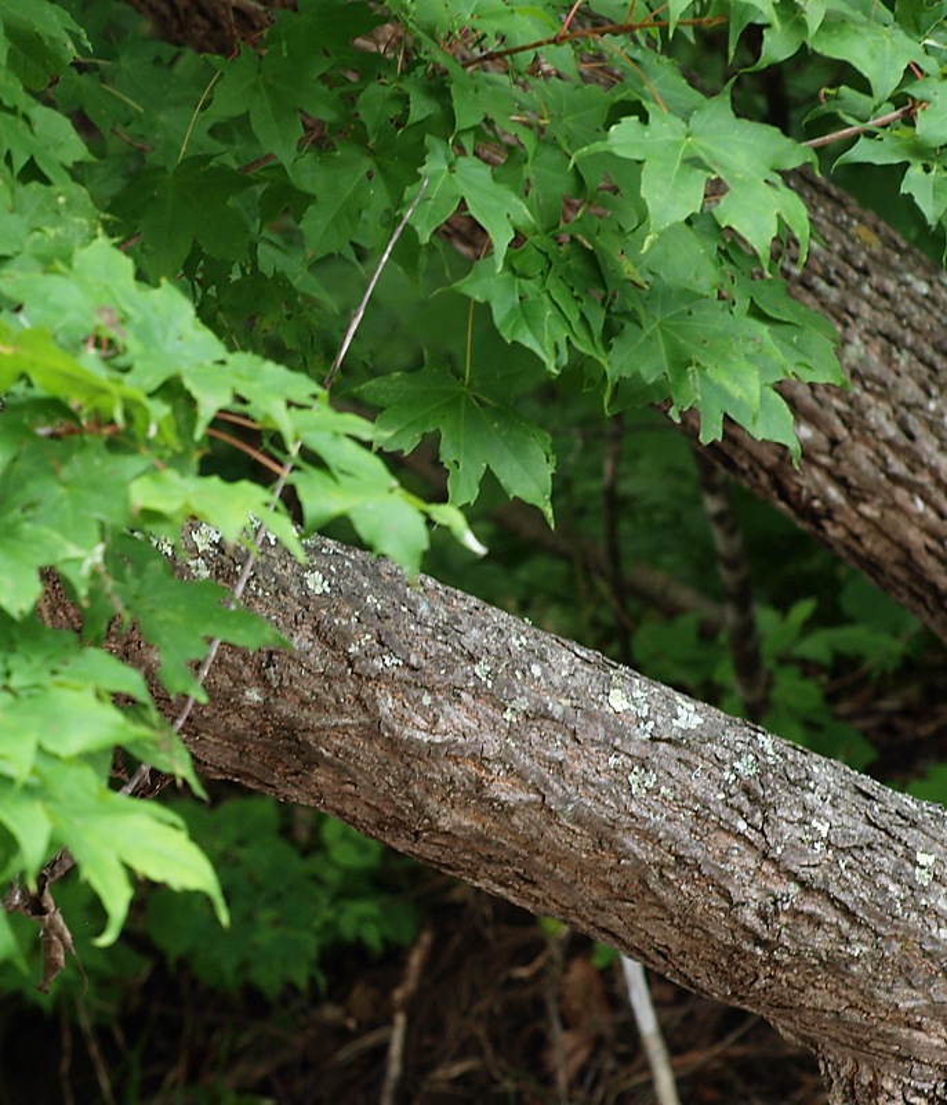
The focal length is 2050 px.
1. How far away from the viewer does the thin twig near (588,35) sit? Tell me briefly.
Close to 106.6 centimeters.
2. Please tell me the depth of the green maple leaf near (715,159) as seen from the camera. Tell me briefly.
102.4 centimeters.
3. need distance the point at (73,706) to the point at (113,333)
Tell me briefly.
approx 14.8 centimeters
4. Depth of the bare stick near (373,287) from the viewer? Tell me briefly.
The camera is 111.6 centimeters from the bare stick near (373,287).
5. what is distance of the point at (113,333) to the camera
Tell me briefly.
About 81.2 centimeters.
